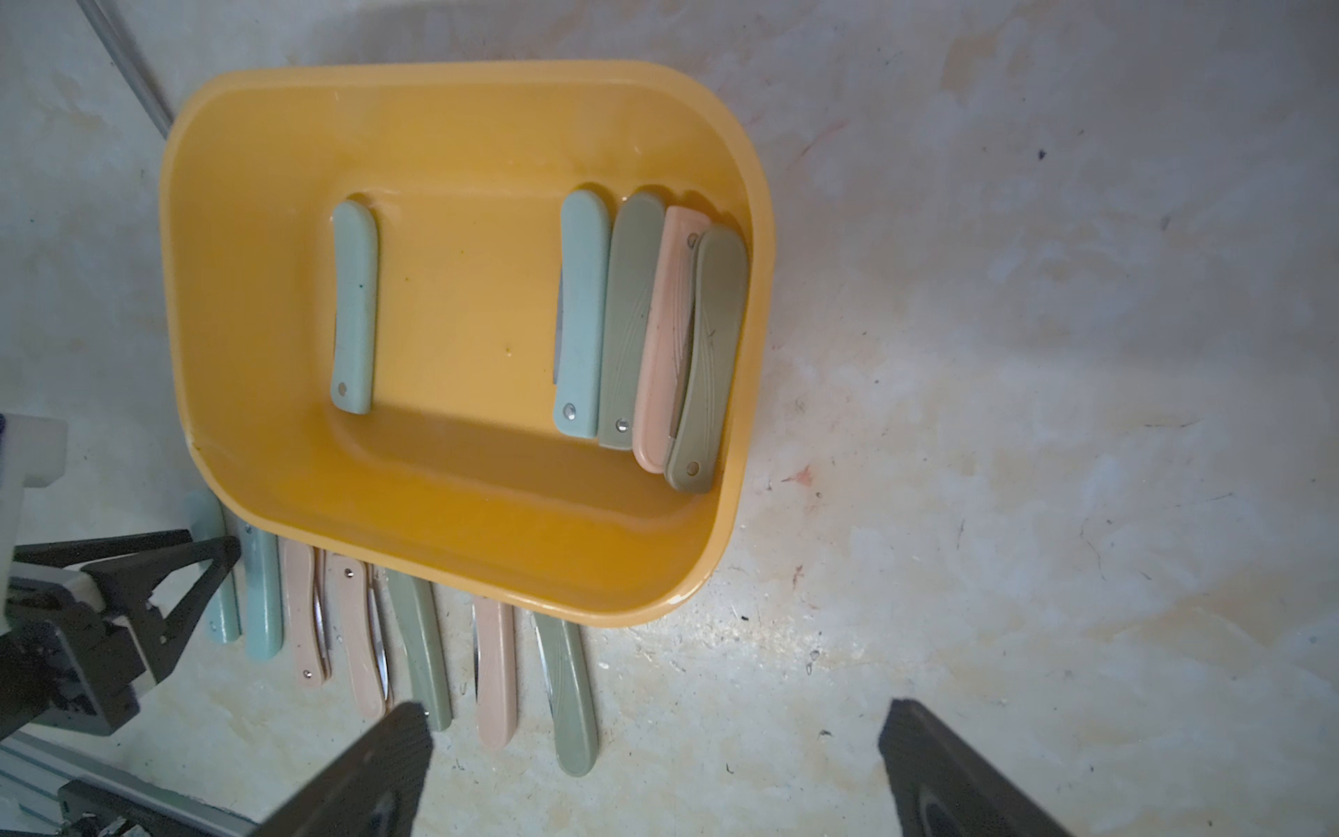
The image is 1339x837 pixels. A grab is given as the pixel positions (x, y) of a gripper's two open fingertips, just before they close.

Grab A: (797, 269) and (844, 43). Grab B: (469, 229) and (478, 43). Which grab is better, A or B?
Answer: B

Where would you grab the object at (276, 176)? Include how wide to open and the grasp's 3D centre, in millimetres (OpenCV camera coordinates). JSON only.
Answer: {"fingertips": [[477, 447], [486, 603]], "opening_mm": 66, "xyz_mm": [-77, 37, 203]}

